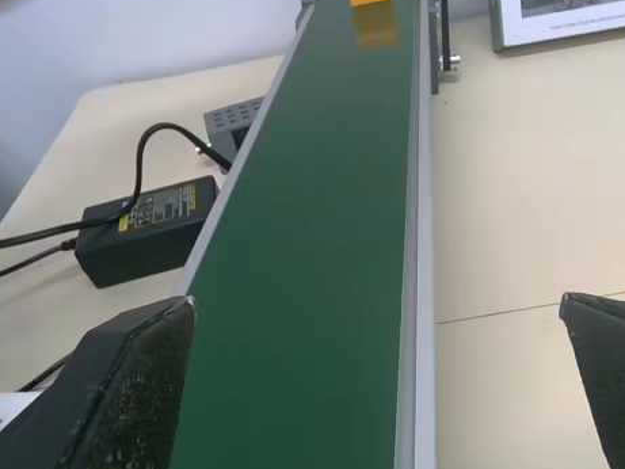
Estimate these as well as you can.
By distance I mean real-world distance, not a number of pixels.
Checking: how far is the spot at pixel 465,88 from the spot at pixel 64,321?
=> 35.7 cm
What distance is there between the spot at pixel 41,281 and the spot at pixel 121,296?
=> 7.2 cm
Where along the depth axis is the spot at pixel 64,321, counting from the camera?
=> 34.4 cm
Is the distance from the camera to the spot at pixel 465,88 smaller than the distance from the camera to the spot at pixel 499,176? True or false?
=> False
